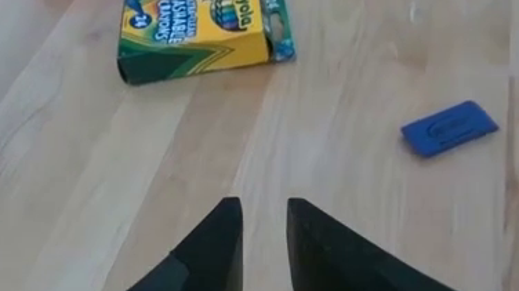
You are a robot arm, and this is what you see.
- What vertical correction in the tool frame aligns the tool tip with the crayon box at (x=192, y=21)?
[a] down: 29 mm [b] up: 29 mm
- b
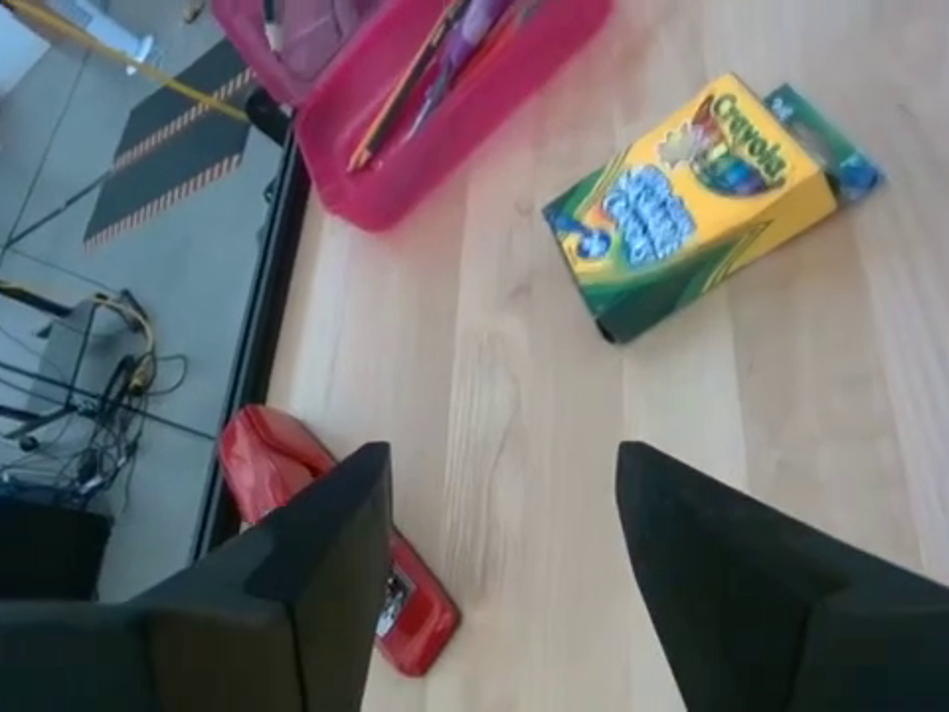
- What vertical correction in the tool frame aligns the tool tip with the red stapler at (x=424, y=620)?
[a] up: 141 mm [b] down: 141 mm
- b
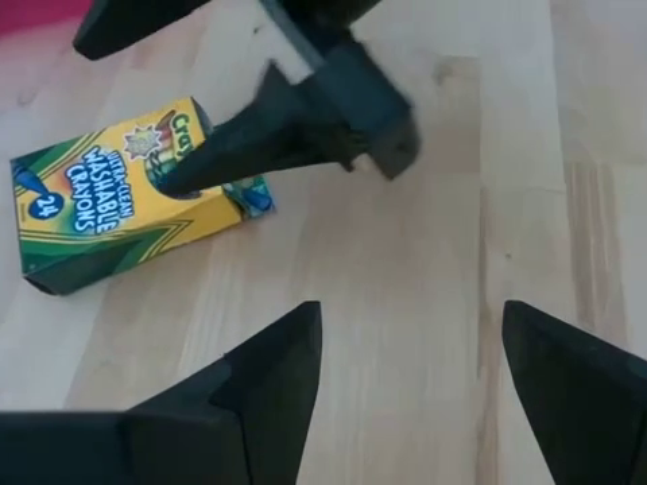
- What vertical correction in the tool frame aligns the tool tip with the crayon box at (x=131, y=196), in millimetres? No need to be exact.
- Up: 6 mm
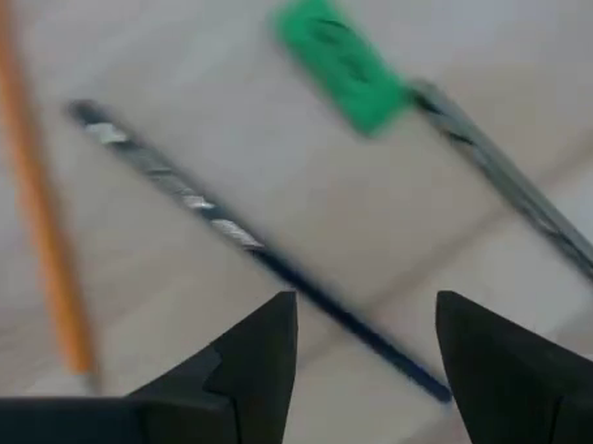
- What vertical correction in the tool frame aligns the tool tip with the green eraser at (x=340, y=65)?
[a] up: 61 mm [b] down: 61 mm
- a
